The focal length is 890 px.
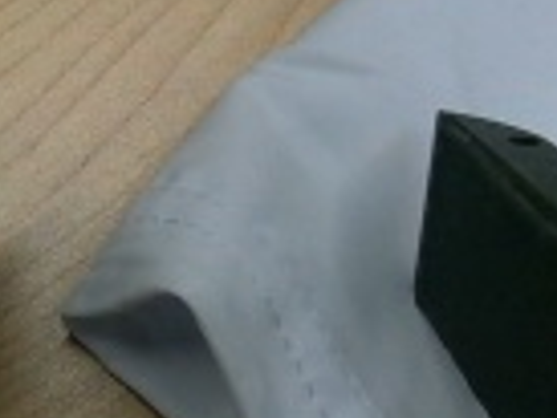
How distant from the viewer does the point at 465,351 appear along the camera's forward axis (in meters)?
0.089

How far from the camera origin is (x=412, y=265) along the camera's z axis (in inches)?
3.85

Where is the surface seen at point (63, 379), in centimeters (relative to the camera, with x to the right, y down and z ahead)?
(-2.5, 2.0, 10.1)

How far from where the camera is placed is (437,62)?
11.1 cm

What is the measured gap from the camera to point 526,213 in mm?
79

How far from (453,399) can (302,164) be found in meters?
0.028

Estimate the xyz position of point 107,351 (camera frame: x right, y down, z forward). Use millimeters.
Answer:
(-20, 17, 101)

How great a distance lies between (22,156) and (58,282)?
0.061 feet

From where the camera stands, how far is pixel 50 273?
107 mm

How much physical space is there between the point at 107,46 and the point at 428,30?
4.4 centimetres

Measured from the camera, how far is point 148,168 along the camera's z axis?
11.5 centimetres

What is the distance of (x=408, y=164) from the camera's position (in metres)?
0.103

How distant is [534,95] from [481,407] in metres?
0.041

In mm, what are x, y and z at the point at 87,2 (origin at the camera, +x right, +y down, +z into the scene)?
(-28, -30, 126)

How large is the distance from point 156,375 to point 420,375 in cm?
2.8

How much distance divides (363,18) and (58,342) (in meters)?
0.055

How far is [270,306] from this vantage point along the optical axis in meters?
0.088

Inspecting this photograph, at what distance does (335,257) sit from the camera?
0.094 meters
